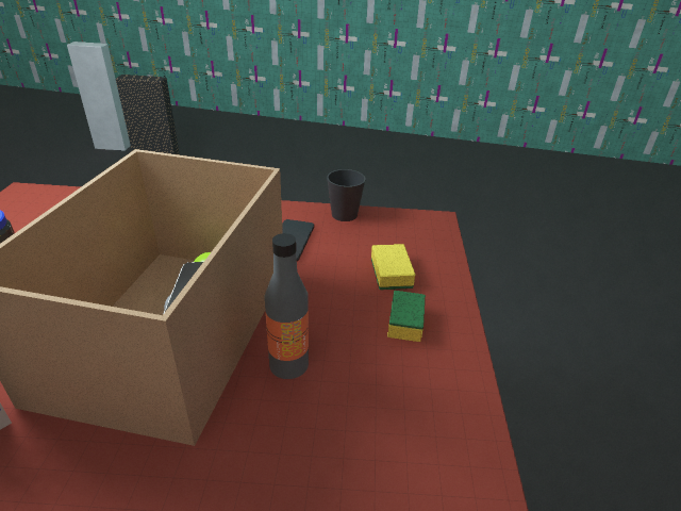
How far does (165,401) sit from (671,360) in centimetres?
189.3

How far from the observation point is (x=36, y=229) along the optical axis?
66.5 cm

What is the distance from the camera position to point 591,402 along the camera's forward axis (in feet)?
5.331

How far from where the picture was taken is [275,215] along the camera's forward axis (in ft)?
2.738

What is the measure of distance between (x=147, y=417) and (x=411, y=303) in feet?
1.430

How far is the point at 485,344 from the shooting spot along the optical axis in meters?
0.810

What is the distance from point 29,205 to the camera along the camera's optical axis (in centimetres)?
112.0

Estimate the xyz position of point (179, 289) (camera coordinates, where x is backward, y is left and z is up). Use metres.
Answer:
(-0.794, 0.257, -0.053)

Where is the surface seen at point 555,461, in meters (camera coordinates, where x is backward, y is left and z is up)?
(-1.446, -0.645, -0.616)

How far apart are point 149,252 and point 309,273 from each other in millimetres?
304

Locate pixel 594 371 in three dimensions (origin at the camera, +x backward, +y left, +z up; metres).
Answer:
(-1.741, -0.918, -0.417)

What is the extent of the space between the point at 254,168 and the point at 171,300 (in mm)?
251

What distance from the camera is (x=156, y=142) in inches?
98.21

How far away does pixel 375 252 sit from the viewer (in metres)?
0.957

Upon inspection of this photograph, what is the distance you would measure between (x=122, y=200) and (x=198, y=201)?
0.400 ft

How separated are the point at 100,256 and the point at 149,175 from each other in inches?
6.63

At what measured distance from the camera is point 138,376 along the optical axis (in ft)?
1.914

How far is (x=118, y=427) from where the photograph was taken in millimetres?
658
